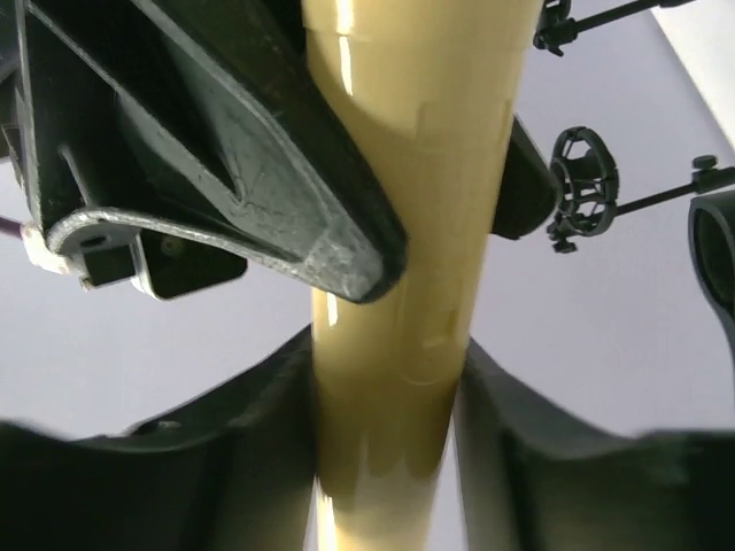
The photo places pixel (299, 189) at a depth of 7.6 centimeters.
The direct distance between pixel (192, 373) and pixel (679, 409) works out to 63.8 centimeters.
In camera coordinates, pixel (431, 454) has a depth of 11.3 centimeters.
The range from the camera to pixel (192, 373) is 70.4 centimeters.
